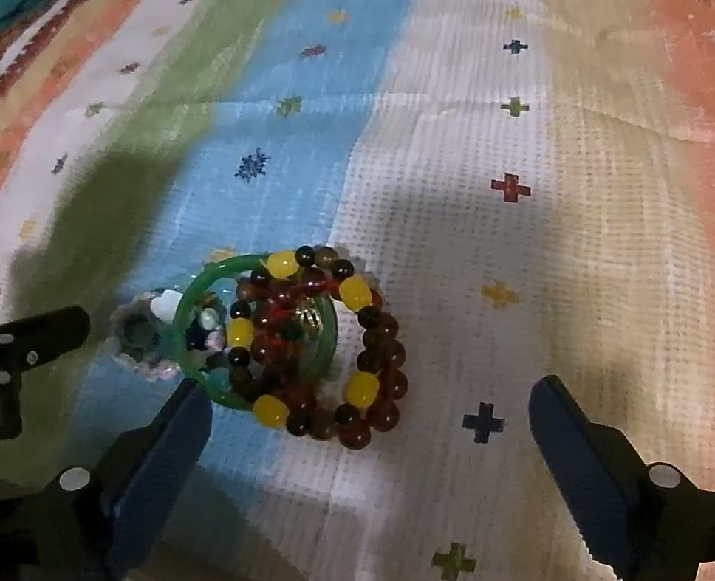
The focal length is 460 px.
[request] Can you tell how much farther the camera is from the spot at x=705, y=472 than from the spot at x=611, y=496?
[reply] Roughly 2.7 inches.
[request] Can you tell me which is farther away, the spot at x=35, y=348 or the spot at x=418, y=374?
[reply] The spot at x=418, y=374.
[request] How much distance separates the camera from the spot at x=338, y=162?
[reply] Roughly 9.4 inches.
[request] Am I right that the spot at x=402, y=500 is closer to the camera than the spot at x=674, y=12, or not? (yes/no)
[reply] Yes.
